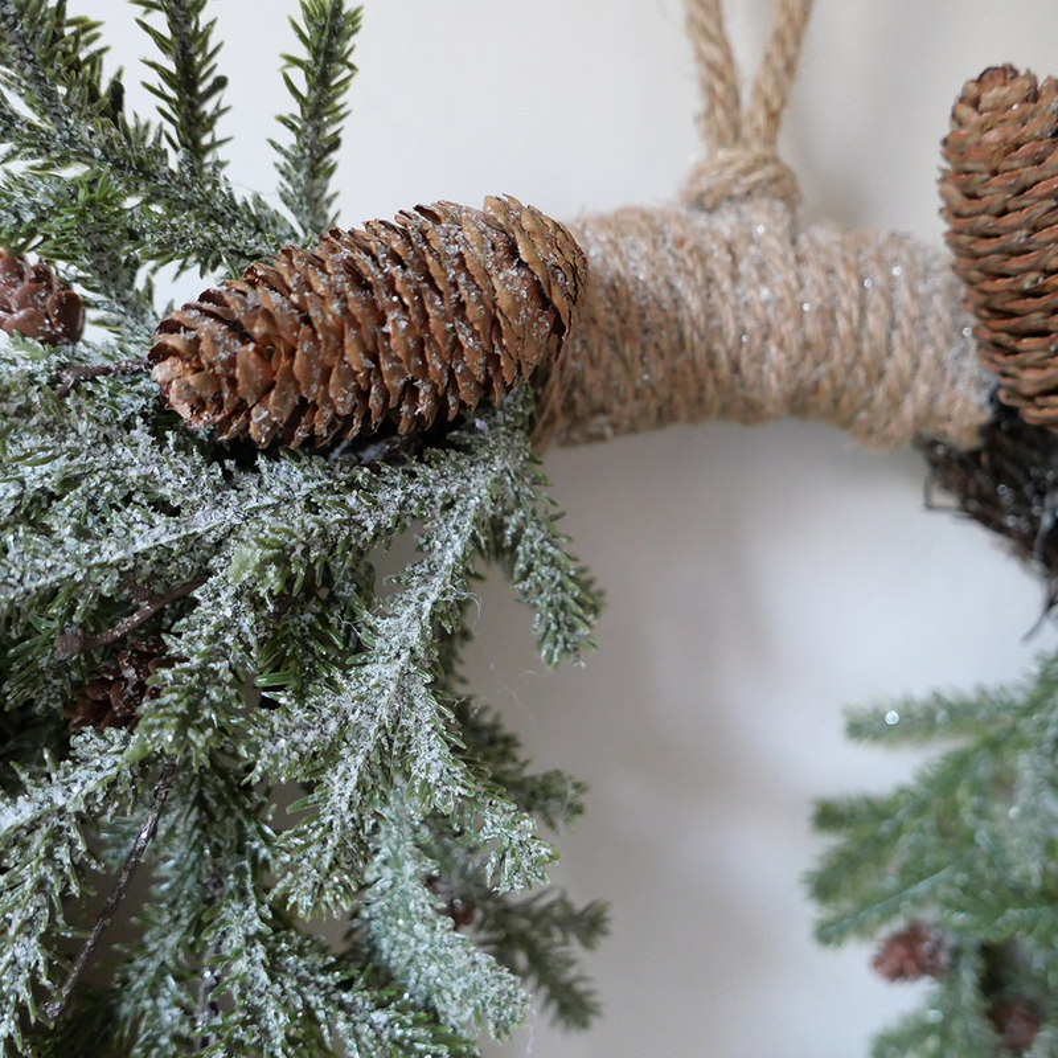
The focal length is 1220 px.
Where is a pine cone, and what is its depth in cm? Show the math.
Position in the image: (377, 325)
Opposite edges: (163, 385), (583, 266)
Size in the image = sqrt((583 - 163)**2 + (385 - 266)**2) = 437 px
Real size ~ 8.9 cm
Distance from the camera = focal length * real size / size in the image = 1220 * 8.9 / 437 = 24.8 cm
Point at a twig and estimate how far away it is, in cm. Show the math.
Position in the image: (118, 889)
Opposite edges: (54, 1018), (173, 757)
Size in the image = sqrt((173 - 54)**2 + (1018 - 757)**2) = 287 px
Real size ~ 6.0 cm
Distance from the camera = focal length * real size / size in the image = 1220 * 6.0 / 287 = 25.5 cm
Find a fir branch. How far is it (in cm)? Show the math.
Position in the image: (400, 698)
Opposite edges: (336, 905), (495, 413)
Size in the image = sqrt((495 - 336)**2 + (905 - 413)**2) = 517 px
Real size ~ 10.2 cm
Distance from the camera = focal length * real size / size in the image = 1220 * 10.2 / 517 = 24.1 cm
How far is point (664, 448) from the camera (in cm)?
37.2
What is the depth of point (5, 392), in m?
0.234
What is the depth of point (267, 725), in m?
0.237
